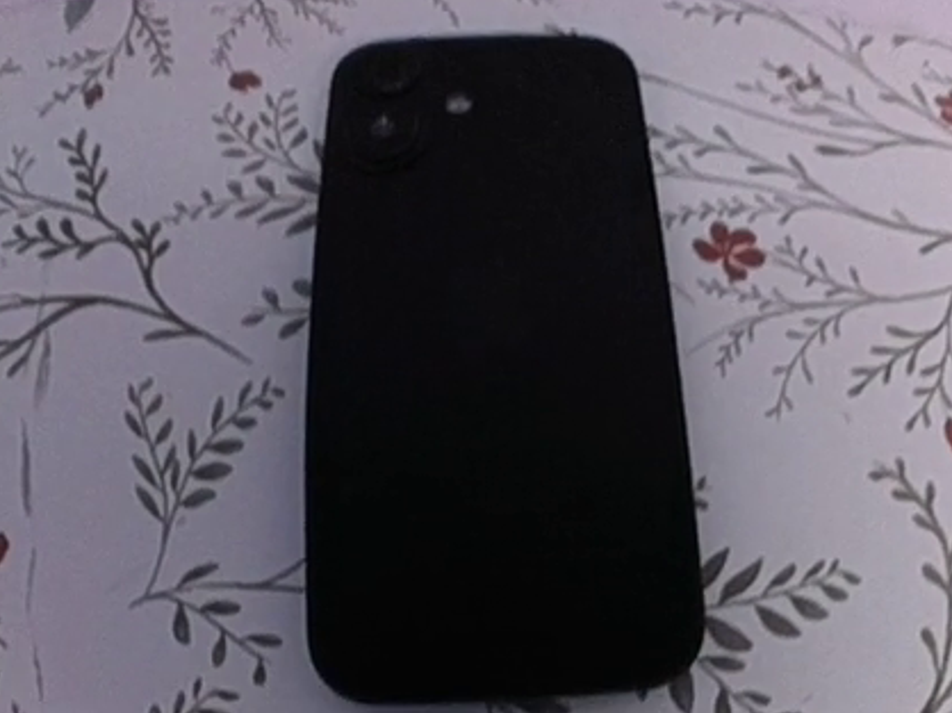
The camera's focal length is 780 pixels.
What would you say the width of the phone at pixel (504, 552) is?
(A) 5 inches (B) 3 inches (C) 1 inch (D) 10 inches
(B) 3 inches
